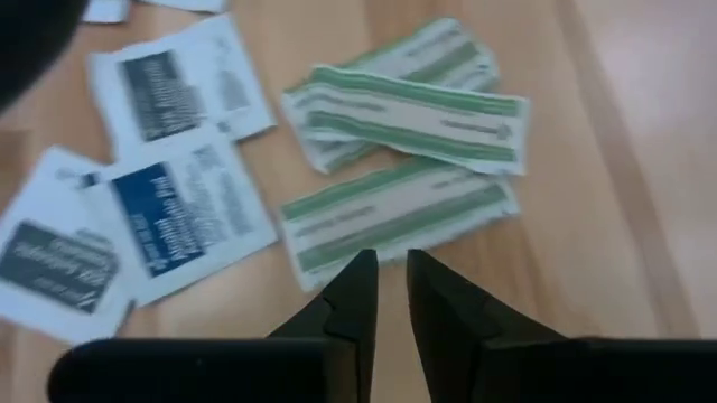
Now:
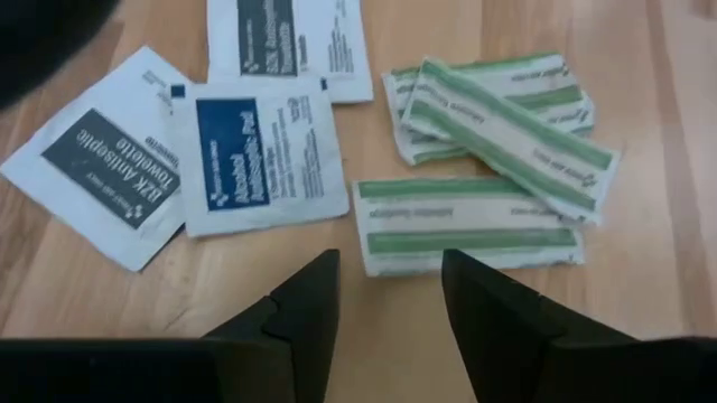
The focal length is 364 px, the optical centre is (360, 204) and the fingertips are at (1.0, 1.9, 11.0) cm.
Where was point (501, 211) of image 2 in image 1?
[422, 189]
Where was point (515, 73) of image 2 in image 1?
[407, 49]
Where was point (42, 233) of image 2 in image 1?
[13, 342]
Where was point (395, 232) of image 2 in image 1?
[323, 244]
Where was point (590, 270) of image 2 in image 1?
[527, 217]
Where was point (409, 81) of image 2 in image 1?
[303, 94]
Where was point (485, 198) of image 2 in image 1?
[404, 183]
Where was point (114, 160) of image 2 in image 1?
[53, 260]
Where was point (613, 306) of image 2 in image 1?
[558, 249]
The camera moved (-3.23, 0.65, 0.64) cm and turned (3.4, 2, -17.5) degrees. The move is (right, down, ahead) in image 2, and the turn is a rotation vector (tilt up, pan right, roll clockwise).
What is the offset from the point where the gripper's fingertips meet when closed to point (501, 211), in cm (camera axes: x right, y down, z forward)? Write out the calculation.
Match in image 1: (422, 189)
Lens distortion: small
With the camera's turn undone = (422, 189) rotated by (-3.4, -2, 17.5) degrees = (408, 228)
Parallax in x = 408 - 501 = -93 px
Pixels from centre = 408 - 360 = 48 px
Depth = (focal length * move right - pixels from centre * move ahead) / parallax = (364 * (-3.23) - 48 * 0.64) / (-93) = (-1175.72 - 30.72) / (-93) = -1206.44 / (-93) = 13.0 cm
Right of the camera = (x - centre x) * depth / focal length = (501 - 360) * 13.0 / 364 = 5.0 cm
Down from the camera = (y - centre y) * depth / focal length = (211 - 204) * 13.0 / 364 = 0.2 cm
Offset = (right, down, depth) - fingertips = (5.0, 0.2, 13.0) - (1.0, 1.9, 11.0) = (4.0, -1.7, 2.0) cm
Would the fingertips close on that exact spot? no
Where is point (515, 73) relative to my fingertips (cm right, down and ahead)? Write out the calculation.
Match in image 1: (407, 49)
Lens distortion: small
With the camera's turn undone = (407, 49) rotated by (-3.4, -2, 17.5) degrees = (433, 93)
Parallax in x = 433 - 515 = -82 px
Pixels from centre = 433 - 360 = 73 px
Depth = (focal length * move right - pixels from centre * move ahead) / parallax = (364 * (-3.23) - 73 * 0.64) / (-82) = (-1175.72 - 46.72) / (-82) = -1222.44 / (-82) = 14.9 cm
Right of the camera = (x - centre x) * depth / focal length = (515 - 360) * 14.9 / 364 = 6.3 cm
Down from the camera = (y - centre y) * depth / focal length = (73 - 204) * 14.9 / 364 = -5.4 cm
Offset = (right, down, depth) - fingertips = (6.3, -5.4, 14.9) - (1.0, 1.9, 11.0) = (5.3, -7.3, 3.9) cm
Would the fingertips close on that exact spot? no
